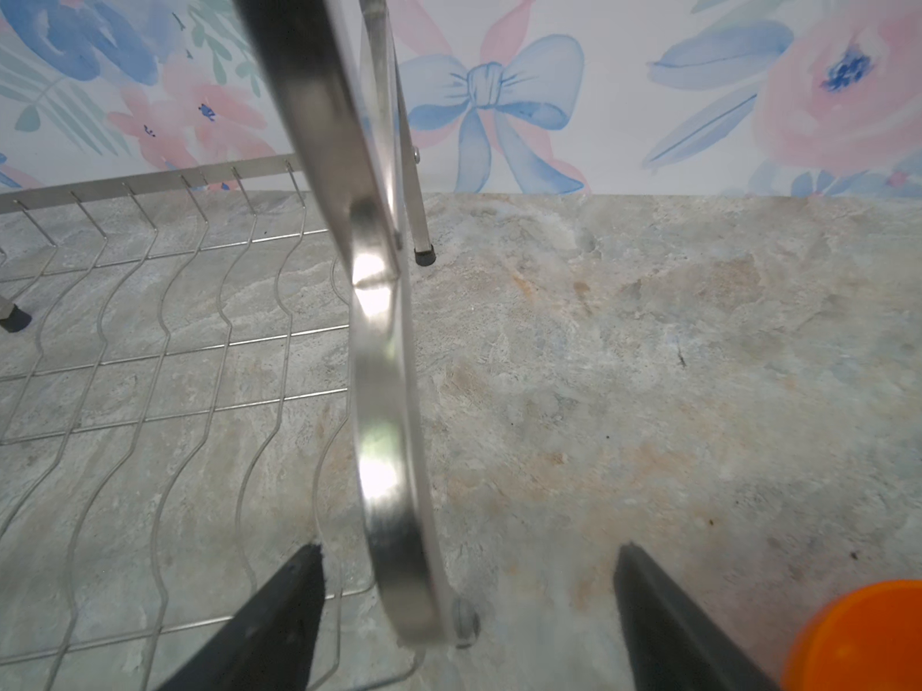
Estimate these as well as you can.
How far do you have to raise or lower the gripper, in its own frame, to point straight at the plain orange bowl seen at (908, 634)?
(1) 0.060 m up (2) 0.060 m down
(2) 0.060 m down
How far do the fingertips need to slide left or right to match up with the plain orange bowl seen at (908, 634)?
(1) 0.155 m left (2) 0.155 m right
(2) 0.155 m right
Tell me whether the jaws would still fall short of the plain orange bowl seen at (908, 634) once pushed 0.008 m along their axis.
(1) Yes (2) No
(1) Yes
